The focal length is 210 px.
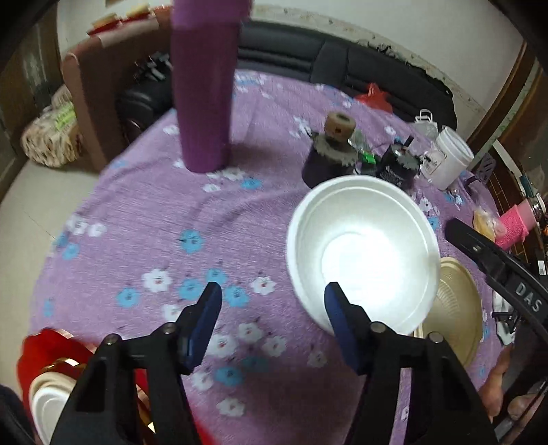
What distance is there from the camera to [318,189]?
0.582ft

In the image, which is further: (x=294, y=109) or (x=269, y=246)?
(x=294, y=109)

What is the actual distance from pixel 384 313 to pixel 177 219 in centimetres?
22.5

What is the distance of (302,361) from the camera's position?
0.518ft

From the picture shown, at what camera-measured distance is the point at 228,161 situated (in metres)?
0.26

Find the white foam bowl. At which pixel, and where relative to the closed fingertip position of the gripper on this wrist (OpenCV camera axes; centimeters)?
[363,253], offset (9.6, -1.1, 7.9)

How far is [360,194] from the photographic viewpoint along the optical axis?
0.637 feet

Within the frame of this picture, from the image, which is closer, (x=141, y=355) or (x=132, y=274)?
(x=141, y=355)

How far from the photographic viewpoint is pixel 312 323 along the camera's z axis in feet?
0.58

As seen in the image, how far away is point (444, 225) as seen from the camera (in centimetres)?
26.2

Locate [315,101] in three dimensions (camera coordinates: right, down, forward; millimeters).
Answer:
(91, -276, 382)

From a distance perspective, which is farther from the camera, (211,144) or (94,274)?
(211,144)

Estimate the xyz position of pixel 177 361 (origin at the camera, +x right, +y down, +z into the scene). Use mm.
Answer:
(-35, 49, 61)

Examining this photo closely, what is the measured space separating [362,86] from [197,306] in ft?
4.46

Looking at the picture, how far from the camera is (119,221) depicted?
18.1 centimetres

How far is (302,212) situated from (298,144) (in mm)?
173

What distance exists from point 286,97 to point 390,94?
1058 mm

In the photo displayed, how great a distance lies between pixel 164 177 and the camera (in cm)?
22.3

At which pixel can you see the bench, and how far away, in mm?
(137,212), 192 mm
